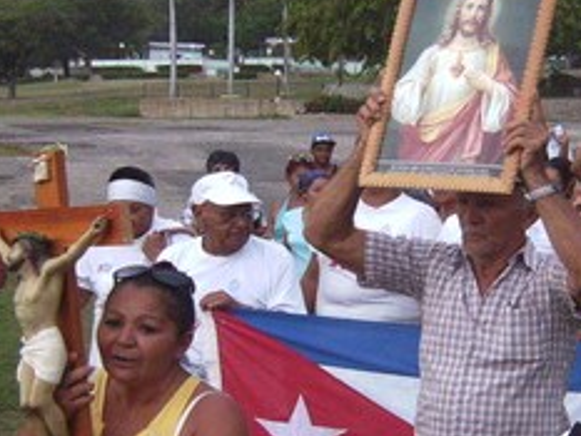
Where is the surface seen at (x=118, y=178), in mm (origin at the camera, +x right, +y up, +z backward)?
(-836, 193, -8408)

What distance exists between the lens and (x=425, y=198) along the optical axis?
357 inches

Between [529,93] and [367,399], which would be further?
[367,399]

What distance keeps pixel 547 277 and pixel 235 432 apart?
1.11m

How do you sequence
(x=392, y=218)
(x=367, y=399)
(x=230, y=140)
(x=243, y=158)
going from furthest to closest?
1. (x=230, y=140)
2. (x=243, y=158)
3. (x=392, y=218)
4. (x=367, y=399)

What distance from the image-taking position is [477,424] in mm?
4599

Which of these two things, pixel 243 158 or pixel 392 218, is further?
pixel 243 158

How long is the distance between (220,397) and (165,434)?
16 cm

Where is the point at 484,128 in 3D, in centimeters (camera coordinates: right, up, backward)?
(52, 24, -458)

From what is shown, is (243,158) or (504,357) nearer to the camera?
(504,357)

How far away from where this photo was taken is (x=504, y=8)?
4712 millimetres

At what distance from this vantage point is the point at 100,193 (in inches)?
1142

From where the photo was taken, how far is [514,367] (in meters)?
4.60

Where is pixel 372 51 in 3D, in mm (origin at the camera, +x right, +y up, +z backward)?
(3289, 6660, -68626)

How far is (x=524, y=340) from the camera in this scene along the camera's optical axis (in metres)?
4.61

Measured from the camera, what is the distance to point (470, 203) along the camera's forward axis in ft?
15.4

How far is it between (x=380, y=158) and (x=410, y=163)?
13cm

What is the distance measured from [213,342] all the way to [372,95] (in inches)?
93.7

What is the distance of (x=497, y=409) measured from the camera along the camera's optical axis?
15.1 ft

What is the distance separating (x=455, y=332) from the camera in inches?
186

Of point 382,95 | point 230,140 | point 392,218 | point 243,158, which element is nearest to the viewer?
point 382,95

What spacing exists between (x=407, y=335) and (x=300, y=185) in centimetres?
401

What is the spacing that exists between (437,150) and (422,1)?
1.71 feet
